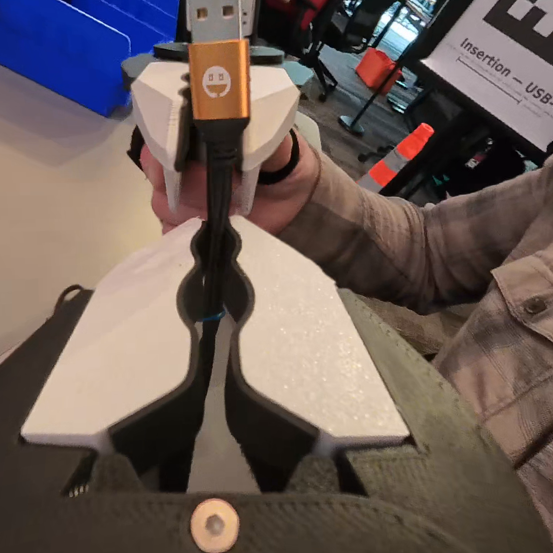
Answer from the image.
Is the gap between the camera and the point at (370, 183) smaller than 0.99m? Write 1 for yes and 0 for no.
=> 0
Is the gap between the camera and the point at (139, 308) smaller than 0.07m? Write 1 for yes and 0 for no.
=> 0
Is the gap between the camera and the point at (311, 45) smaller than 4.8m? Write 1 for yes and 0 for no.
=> 1
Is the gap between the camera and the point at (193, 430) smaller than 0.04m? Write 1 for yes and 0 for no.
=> 0
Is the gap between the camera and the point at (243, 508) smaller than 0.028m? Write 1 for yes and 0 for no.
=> 0
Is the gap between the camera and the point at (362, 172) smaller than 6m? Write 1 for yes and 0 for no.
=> 1
